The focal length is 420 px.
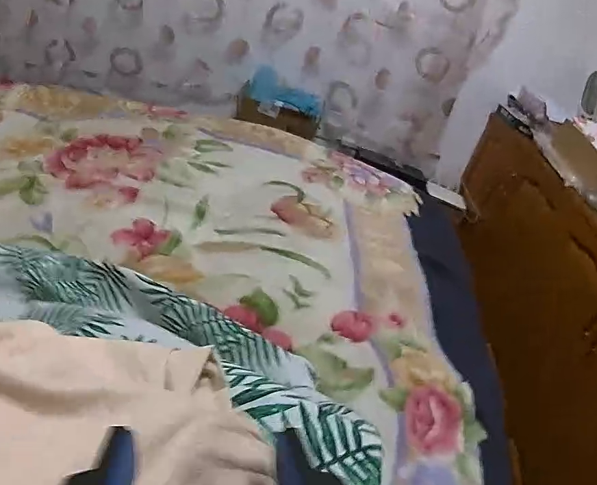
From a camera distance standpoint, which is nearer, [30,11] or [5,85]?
[5,85]

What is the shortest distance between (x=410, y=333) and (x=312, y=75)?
1272 mm

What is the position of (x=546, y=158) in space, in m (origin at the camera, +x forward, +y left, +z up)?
(1.320, -0.892, 0.339)

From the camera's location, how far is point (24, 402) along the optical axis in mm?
112

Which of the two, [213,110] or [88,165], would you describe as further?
[213,110]

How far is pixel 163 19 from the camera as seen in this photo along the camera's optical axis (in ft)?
4.87

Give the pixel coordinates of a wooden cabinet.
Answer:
(585,331)

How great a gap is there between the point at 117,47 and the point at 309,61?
77.2 centimetres

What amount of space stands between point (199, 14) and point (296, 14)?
37.0 centimetres

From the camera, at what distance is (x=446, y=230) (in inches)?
41.73

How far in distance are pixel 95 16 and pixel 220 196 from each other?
4.107 ft

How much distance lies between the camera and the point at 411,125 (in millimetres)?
1726

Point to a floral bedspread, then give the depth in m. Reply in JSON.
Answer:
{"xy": [181, 208], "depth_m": 0.736}

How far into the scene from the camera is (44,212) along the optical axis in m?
0.62

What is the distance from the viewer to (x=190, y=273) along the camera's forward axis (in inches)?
23.92

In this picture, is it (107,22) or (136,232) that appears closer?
(136,232)

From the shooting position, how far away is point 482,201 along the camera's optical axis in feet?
5.50

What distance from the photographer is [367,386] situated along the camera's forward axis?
1.791 ft

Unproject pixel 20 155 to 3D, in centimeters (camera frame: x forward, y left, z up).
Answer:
(73.8, 55.5, 20.9)
